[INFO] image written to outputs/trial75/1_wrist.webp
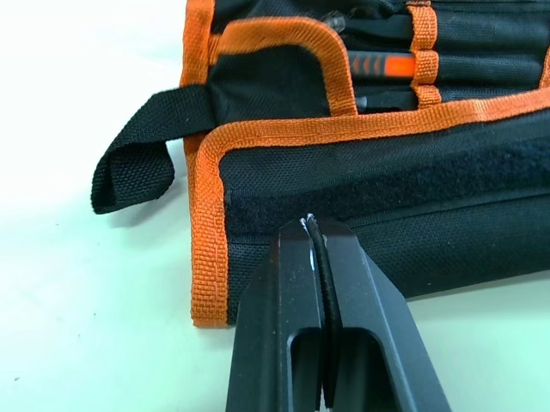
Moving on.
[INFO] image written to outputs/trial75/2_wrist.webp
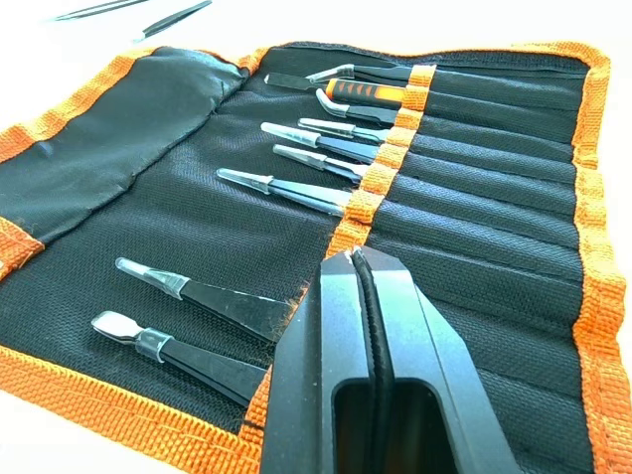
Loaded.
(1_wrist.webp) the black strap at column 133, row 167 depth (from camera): 0.112 metres.
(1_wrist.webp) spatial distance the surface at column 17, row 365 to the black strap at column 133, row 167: 0.064 metres.
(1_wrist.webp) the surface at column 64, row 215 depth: 0.121 metres.
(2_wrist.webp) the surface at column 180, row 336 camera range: 0.112 metres.
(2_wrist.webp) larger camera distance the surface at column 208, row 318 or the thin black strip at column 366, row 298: The surface at column 208, row 318.
